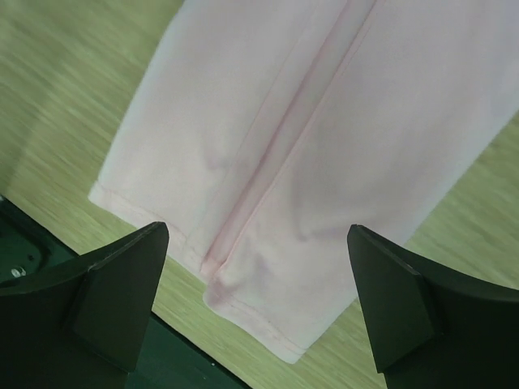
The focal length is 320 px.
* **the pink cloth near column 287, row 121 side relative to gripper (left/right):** right
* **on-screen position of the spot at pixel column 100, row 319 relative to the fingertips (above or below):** below
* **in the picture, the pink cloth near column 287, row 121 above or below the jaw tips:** above
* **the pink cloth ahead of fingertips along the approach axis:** 11 centimetres
